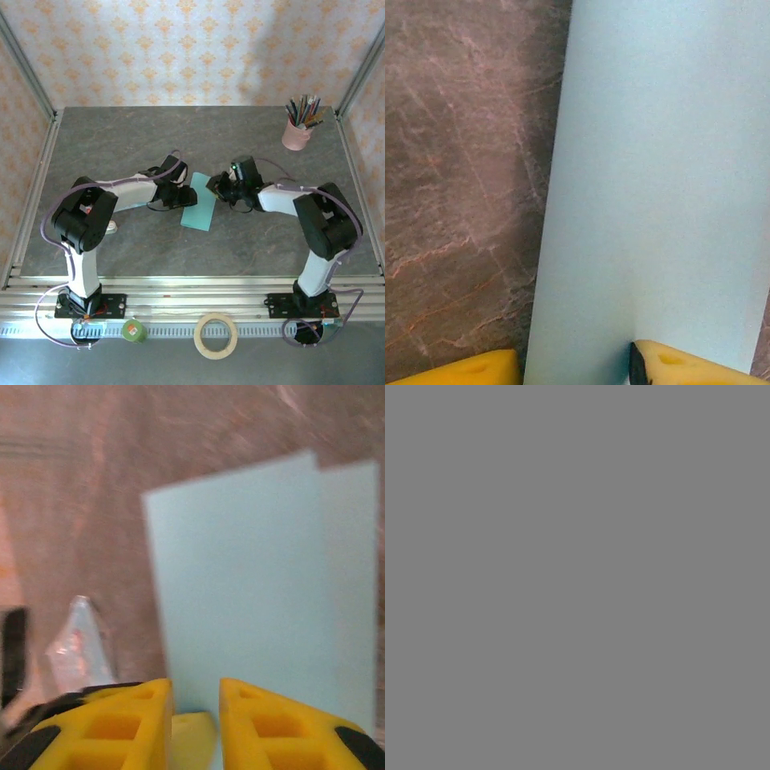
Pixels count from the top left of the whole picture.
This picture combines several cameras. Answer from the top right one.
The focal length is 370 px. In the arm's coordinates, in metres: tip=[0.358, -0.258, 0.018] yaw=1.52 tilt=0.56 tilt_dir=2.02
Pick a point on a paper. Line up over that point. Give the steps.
Paper: pixel (675, 177)
Where the gripper would land: (571, 359)
Error right in the image ~ 0.035 m
Error up in the image ~ 0.044 m
Image right, in the arm's axes = (cos(yaw), sin(yaw)) = (cos(1.52), sin(1.52)) = (0.051, 0.999)
Image up, in the arm's axes = (-sin(yaw), cos(yaw)) = (-0.999, 0.051)
Move = error right * image right + error up * image up = 0.035 * (0.051, 0.999) + 0.044 * (-0.999, 0.051) = (-0.042, 0.037) m
Goal = tip + move = (0.358, -0.258) + (-0.042, 0.037) = (0.316, -0.221) m
Length of the move = sqrt((-0.042)**2 + 0.037**2) = 0.056 m
Lined up before the move (within 0.02 m)? 0.056 >= 0.02, so no
